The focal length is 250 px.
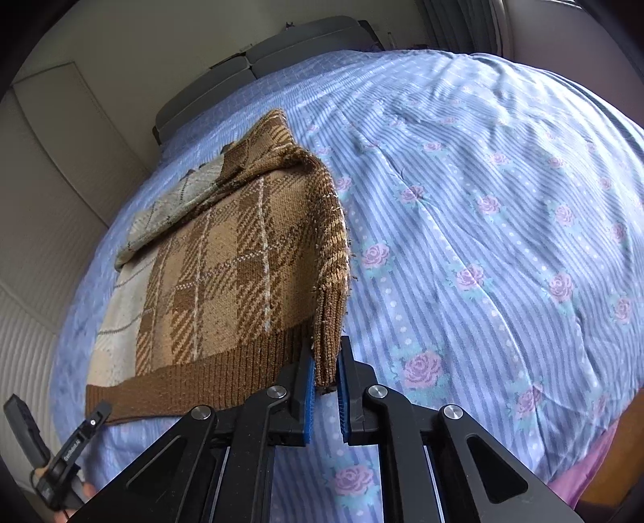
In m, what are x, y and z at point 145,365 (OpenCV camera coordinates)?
(-0.185, 0.092, 0.192)

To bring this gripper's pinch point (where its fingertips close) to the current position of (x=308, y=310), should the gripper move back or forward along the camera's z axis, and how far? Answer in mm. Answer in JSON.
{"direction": "forward", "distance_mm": 26}

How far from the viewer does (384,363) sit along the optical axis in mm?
125

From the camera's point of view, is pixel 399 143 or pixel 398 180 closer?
pixel 398 180

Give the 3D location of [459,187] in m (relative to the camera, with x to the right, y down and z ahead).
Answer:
(0.111, -0.074, 0.174)

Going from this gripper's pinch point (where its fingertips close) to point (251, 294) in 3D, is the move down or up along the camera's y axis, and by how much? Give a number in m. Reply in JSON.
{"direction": "up", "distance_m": 0.023}

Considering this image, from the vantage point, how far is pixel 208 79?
4.196 feet

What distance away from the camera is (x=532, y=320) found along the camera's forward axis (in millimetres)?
102

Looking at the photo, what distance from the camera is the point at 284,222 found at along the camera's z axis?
0.211 meters

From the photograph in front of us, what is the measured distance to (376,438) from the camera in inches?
2.56

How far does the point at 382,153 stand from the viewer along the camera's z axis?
0.229 m

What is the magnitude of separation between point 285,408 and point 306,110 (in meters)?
0.482

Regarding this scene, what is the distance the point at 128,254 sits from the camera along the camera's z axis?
0.315 m

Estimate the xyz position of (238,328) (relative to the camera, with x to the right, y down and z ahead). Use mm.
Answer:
(-64, 38, 171)

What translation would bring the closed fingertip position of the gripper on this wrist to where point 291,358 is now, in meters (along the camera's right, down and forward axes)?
(-0.021, 0.013, 0.013)

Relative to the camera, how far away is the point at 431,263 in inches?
5.91

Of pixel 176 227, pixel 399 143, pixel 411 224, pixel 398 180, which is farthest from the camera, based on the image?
pixel 176 227

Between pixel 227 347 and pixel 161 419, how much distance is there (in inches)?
4.31

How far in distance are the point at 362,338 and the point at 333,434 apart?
58 millimetres

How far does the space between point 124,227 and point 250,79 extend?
1484 mm

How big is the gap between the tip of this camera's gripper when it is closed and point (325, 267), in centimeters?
4.1

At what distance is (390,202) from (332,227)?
0.071 meters

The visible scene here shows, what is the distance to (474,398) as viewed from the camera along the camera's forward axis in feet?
0.320

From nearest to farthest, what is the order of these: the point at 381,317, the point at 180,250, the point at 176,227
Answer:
the point at 381,317 < the point at 180,250 < the point at 176,227

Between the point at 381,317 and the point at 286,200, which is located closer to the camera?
the point at 381,317

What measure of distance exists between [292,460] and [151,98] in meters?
2.568
